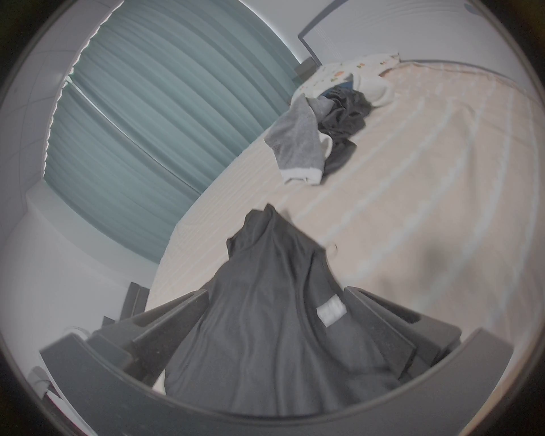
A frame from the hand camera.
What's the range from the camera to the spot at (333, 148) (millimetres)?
284 mm
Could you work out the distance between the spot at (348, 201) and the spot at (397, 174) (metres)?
0.093 m
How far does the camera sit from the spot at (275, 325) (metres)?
0.182 m
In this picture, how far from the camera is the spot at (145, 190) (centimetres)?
137.7 cm
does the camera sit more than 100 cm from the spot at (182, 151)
yes
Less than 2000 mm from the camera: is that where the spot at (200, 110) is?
yes
